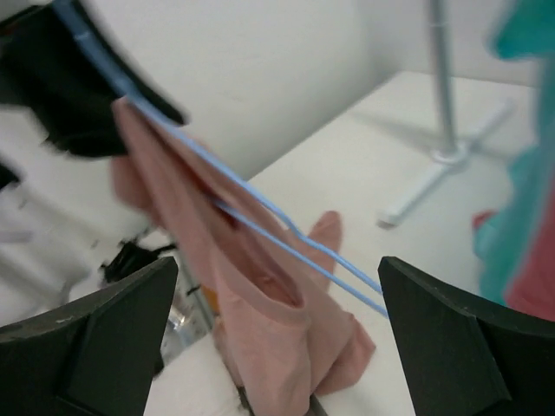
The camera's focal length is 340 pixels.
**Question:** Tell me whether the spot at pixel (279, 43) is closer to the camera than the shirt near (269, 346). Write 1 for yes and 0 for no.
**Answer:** 0

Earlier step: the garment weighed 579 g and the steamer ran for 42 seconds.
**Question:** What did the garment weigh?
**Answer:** The garment weighed 579 g.

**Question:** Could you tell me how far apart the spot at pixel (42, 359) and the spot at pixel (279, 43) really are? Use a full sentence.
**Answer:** The distance from the spot at pixel (42, 359) to the spot at pixel (279, 43) is 94.2 centimetres.

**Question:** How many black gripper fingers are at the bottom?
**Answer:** There are two black gripper fingers.

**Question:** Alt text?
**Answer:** A robot gripper's view of a blue hanger with dusty pink fabric over a white surface.

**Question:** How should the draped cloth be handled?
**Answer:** Gently, without snagging or stretching it

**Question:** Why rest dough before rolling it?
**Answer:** To relax the gluten

